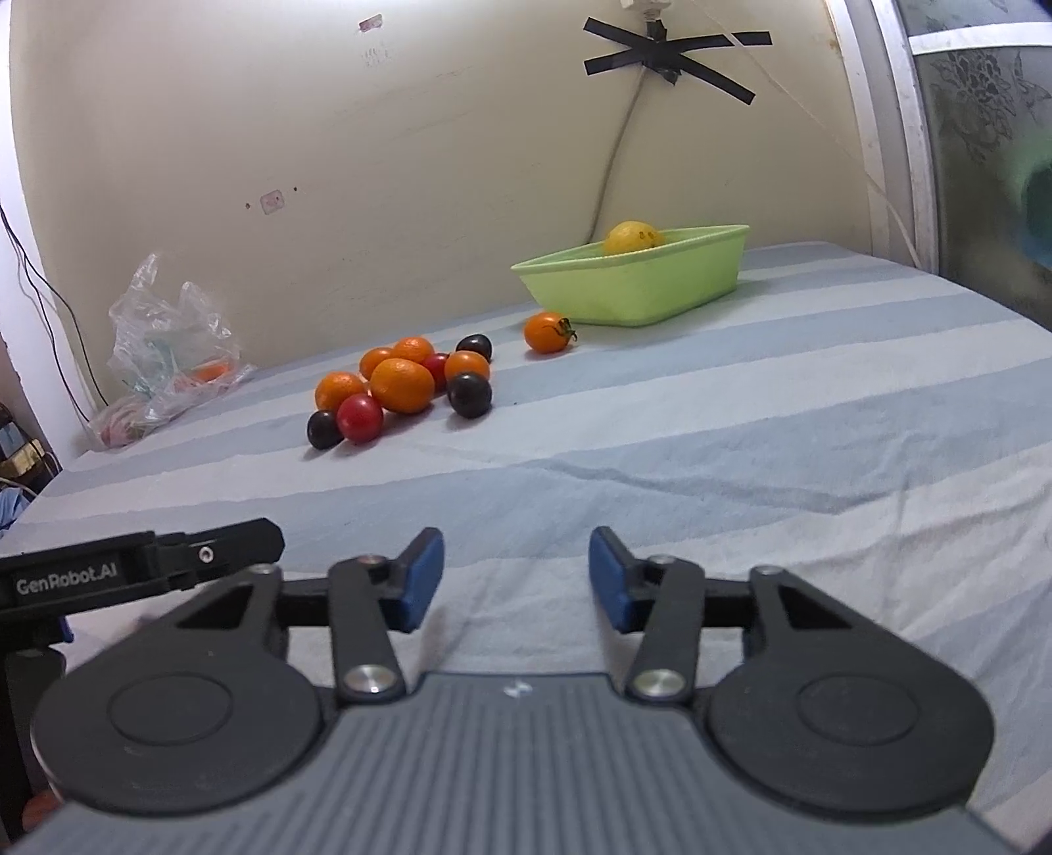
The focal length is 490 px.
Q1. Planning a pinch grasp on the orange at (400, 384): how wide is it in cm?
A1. Approximately 4.0 cm.

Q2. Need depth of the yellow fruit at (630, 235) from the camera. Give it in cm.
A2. Approximately 42.0 cm.

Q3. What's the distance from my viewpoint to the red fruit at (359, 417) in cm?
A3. Approximately 27.7 cm.

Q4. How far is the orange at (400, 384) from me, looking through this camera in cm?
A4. Approximately 28.5 cm.

